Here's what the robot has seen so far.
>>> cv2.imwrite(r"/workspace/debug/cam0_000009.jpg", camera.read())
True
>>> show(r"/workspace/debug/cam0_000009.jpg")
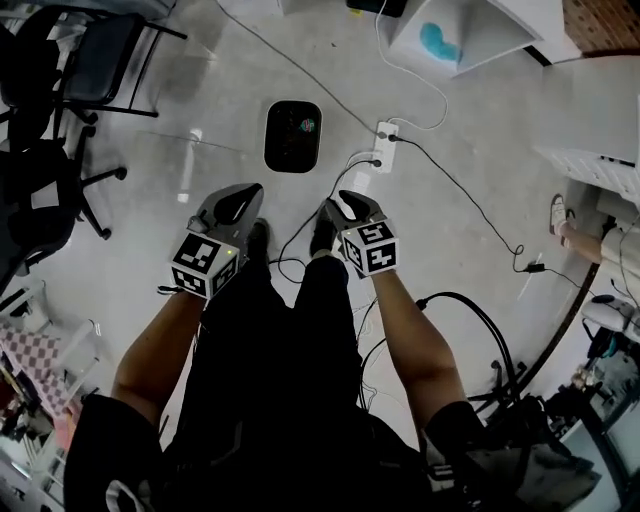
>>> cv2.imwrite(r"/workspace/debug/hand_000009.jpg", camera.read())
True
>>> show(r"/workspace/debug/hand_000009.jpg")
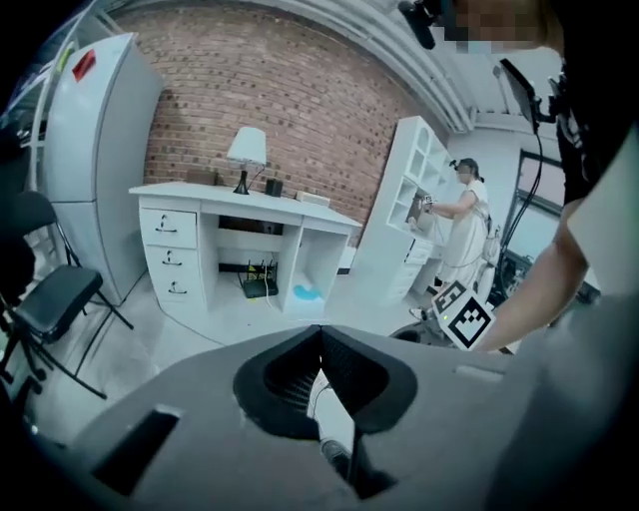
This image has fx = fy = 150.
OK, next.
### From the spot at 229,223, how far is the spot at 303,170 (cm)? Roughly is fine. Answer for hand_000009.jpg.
77

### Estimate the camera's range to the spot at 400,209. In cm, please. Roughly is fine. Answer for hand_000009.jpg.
156

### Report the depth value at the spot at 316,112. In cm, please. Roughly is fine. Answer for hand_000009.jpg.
101

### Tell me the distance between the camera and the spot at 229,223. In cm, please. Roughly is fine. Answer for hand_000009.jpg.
113

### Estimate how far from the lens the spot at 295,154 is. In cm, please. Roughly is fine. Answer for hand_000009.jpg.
112

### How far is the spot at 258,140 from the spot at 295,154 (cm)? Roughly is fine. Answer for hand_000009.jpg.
52

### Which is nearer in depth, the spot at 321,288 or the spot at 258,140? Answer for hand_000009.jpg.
spot at 258,140

